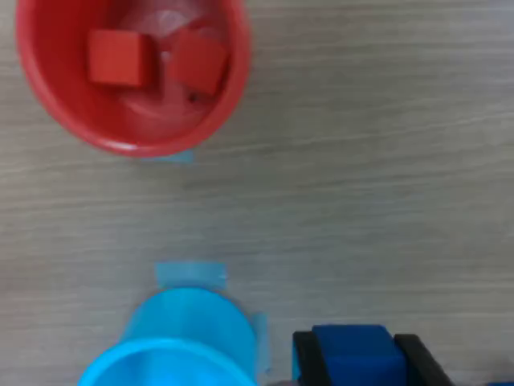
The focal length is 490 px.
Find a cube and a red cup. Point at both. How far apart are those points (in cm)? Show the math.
Cube: pixel (122, 59), depth ≈ 24.2 cm
Red cup: pixel (159, 121), depth ≈ 27.4 cm
Gap in the image plane ≈ 2.8 cm
Depth gap = 27.4 - 24.2 = 3.2 cm
Straight-line distance = √(gap in the image plane² + depth gap²) = √(2.8² + 3.2²) = 4.3 cm
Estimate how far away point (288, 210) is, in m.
0.296
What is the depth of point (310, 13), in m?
0.265
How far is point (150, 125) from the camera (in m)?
0.268
